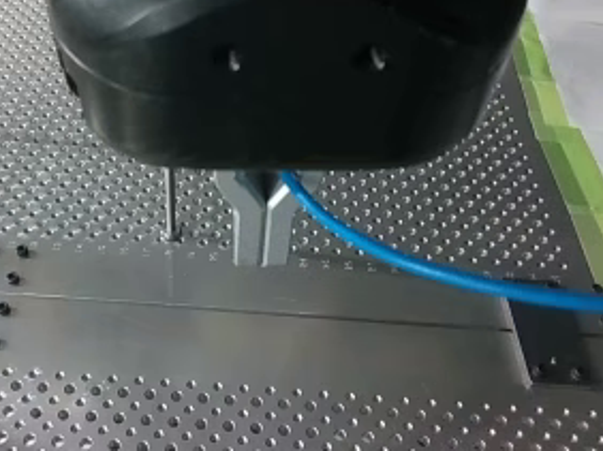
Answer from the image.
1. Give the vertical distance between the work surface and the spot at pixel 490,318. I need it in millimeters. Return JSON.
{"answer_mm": 0}
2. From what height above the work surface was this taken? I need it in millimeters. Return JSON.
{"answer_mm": 453}
